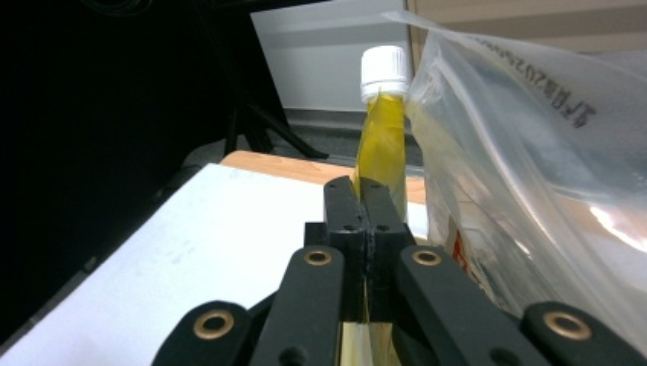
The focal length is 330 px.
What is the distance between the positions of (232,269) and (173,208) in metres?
0.19

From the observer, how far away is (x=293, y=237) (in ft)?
1.35

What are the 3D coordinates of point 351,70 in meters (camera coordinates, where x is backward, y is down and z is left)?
(-1.462, -0.493, -0.129)

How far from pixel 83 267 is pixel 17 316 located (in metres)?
0.23

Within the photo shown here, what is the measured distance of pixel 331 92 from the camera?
159.2 cm

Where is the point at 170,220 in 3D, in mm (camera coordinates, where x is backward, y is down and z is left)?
(-507, 58, 234)

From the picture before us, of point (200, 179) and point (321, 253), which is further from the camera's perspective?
point (200, 179)

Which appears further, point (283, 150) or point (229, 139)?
point (283, 150)

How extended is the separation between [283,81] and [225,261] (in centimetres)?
139.8

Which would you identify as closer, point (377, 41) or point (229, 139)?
point (377, 41)

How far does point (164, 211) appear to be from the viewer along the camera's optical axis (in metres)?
0.53

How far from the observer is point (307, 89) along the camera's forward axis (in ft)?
5.38

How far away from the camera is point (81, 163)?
1226 mm

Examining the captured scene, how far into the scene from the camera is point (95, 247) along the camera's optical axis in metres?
1.34

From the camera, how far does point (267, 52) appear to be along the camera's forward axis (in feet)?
5.20

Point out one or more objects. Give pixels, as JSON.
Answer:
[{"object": "pouch", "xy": [385, 141]}]

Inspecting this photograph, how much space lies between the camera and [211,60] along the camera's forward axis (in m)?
1.34

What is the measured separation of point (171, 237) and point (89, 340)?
151 millimetres
